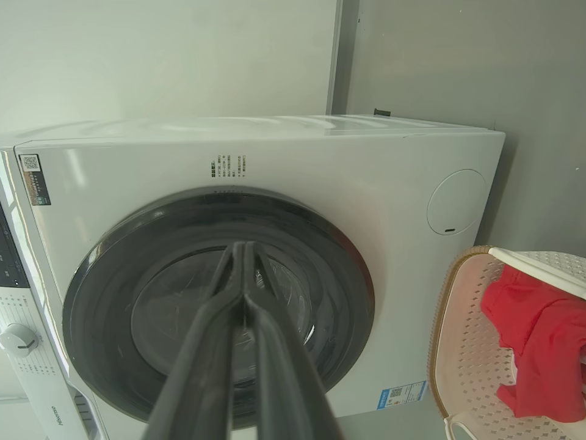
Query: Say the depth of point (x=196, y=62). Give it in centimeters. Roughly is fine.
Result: About 92 centimeters from the camera.
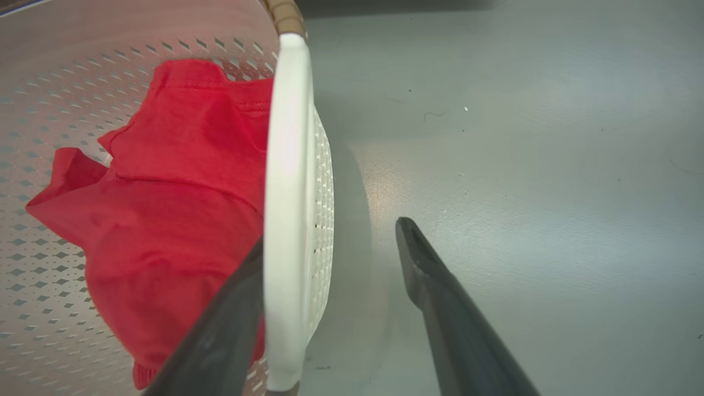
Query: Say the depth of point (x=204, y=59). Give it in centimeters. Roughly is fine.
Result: About 16 centimeters from the camera.
